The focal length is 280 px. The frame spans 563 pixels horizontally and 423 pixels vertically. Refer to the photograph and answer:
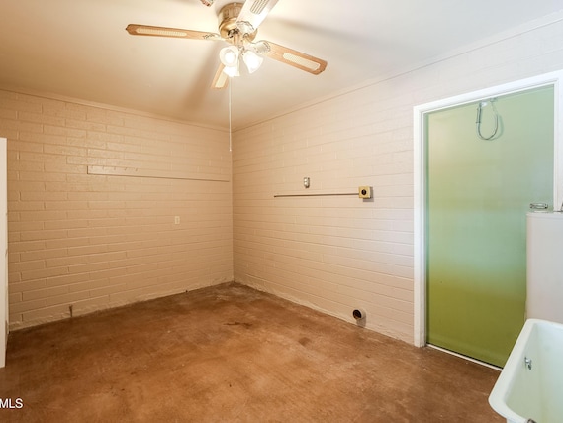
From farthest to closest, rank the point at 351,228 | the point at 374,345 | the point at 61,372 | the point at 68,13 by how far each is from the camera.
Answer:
1. the point at 351,228
2. the point at 374,345
3. the point at 61,372
4. the point at 68,13

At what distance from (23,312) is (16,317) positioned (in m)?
0.07

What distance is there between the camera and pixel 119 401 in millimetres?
1823

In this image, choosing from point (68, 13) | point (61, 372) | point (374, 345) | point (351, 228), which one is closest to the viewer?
point (68, 13)

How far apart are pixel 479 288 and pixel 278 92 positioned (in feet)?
8.93

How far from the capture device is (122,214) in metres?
3.58

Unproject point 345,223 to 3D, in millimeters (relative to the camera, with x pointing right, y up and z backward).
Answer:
(719, -135, -3167)

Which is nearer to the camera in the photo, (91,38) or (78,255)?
(91,38)

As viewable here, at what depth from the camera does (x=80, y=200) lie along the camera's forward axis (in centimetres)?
326

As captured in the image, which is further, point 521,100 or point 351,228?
point 351,228

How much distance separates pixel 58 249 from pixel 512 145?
4536 millimetres

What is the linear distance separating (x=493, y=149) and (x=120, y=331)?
3.83 m

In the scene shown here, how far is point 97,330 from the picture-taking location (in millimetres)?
2846

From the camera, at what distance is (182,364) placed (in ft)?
7.48

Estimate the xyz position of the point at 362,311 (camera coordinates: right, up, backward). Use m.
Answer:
(0.86, -1.07, -3.01)

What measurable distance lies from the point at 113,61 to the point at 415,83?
2724 mm

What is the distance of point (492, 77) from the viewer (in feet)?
7.27

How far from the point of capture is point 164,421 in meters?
1.66

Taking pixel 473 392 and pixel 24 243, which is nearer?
pixel 473 392

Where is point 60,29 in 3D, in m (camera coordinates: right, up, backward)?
(-1.58, 1.30, -1.91)

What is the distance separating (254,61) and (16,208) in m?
3.05

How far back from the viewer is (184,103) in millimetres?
3420

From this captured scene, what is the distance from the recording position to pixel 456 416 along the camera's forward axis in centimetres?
177
